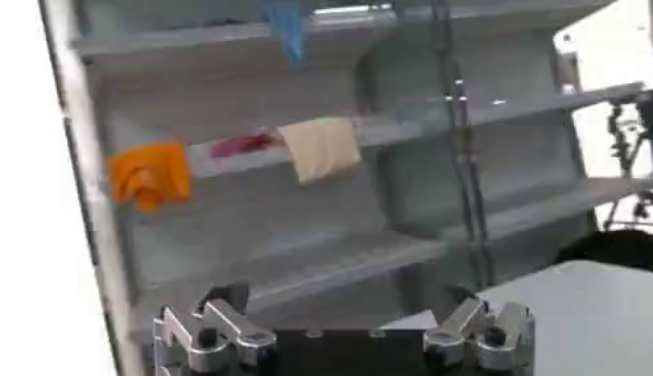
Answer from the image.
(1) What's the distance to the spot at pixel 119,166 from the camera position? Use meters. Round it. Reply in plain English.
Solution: The photo places the spot at pixel 119,166 at a depth of 1.0 metres.
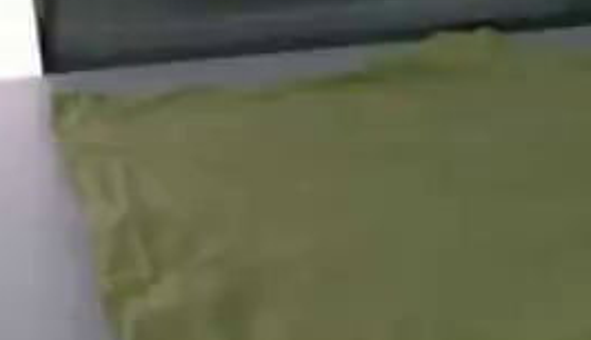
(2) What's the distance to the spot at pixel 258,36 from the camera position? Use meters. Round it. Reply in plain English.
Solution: The photo places the spot at pixel 258,36 at a depth of 1.2 metres.
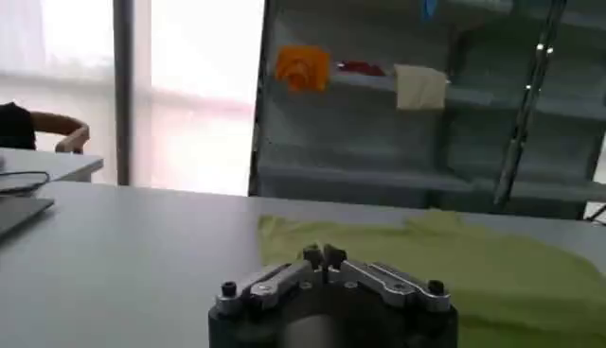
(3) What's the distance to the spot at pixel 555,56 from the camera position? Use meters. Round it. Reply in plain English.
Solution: The photo places the spot at pixel 555,56 at a depth of 1.6 metres.
